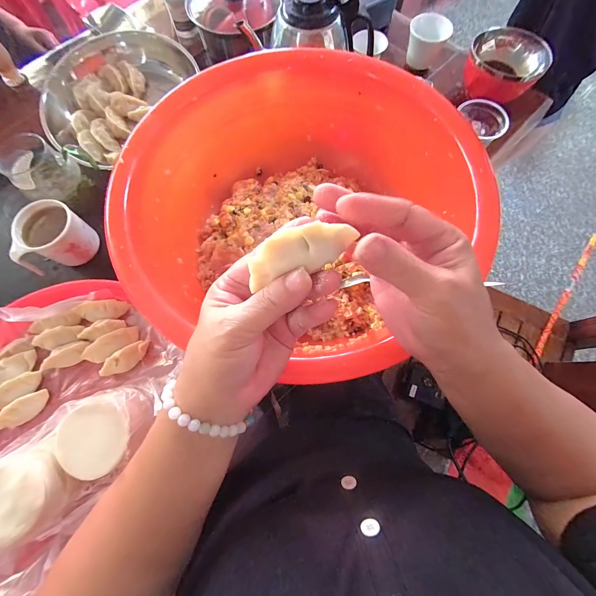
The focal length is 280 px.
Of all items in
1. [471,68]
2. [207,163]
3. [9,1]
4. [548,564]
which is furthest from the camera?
[9,1]

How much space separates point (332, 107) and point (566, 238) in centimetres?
142.6

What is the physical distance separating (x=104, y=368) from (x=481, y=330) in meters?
0.403

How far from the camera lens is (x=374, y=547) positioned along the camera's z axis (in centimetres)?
17.7

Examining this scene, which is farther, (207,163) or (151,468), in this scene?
(207,163)

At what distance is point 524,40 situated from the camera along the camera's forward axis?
1.494ft

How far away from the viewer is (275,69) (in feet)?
1.187

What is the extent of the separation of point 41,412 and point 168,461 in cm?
28.2

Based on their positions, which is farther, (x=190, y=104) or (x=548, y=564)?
(x=190, y=104)

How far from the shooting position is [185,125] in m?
0.358

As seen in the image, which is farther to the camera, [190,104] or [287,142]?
[287,142]

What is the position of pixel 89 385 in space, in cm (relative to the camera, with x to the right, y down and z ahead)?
(-27.3, 11.4, 36.2)

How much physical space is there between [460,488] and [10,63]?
0.928m

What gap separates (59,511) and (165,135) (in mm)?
433

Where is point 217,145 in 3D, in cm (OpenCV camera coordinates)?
(-11.7, -22.3, 40.3)

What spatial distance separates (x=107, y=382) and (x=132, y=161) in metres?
0.277

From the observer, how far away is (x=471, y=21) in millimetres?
1753

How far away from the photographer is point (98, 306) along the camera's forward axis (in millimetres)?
371

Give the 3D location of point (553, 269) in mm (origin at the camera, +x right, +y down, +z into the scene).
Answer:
(1096, -121, 1188)

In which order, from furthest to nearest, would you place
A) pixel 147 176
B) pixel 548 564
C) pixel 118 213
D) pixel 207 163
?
pixel 207 163
pixel 147 176
pixel 118 213
pixel 548 564

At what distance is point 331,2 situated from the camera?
0.368 metres

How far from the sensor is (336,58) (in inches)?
13.93

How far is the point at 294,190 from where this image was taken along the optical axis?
387mm
